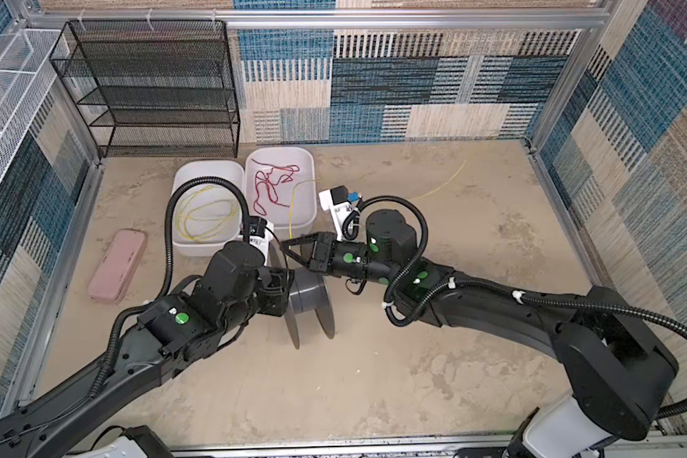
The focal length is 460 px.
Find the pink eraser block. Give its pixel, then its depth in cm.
(112, 278), 95.5 cm
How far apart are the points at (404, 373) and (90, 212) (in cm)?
80.0
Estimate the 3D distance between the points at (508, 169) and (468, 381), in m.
0.577
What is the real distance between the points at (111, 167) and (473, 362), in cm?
95.8
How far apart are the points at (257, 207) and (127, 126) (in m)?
0.407
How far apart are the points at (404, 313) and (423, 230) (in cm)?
12.5
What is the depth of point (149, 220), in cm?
108.6
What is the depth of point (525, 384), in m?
0.841
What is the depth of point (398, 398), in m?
0.830
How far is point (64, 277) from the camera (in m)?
1.018
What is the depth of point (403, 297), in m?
0.652
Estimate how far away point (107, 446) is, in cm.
60.6
